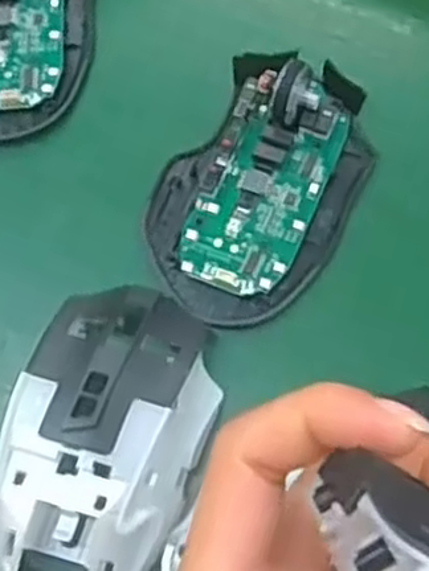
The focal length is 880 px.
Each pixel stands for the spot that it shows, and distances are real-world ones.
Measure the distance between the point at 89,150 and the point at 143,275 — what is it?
0.07 m

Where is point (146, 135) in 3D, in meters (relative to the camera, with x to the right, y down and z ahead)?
(-0.029, -0.063, 0.370)

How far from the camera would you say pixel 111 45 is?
0.39m

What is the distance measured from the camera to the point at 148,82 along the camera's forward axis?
0.38 m

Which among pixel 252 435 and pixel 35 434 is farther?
pixel 35 434

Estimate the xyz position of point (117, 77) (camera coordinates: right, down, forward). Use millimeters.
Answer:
(-42, -91, 382)

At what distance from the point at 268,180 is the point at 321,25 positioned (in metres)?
0.08

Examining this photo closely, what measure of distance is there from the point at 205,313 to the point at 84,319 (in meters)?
0.04

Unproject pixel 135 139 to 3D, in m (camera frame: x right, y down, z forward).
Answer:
(-0.033, -0.061, 0.371)

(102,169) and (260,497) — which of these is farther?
(102,169)

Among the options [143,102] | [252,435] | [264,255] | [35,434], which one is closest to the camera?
[252,435]

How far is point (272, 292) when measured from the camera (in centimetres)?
34.0

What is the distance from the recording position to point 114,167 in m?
0.37

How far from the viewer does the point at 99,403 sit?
303 millimetres

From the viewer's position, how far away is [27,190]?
0.37 metres

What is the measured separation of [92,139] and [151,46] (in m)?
0.05

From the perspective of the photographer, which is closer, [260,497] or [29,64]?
[260,497]

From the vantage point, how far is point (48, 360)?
1.035 feet

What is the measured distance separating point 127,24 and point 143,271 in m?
0.12

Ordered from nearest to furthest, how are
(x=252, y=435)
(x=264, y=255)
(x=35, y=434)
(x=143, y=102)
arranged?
1. (x=252, y=435)
2. (x=35, y=434)
3. (x=264, y=255)
4. (x=143, y=102)

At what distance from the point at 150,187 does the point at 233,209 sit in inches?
1.48

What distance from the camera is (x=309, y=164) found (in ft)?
1.16

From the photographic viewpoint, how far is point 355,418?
0.19 m
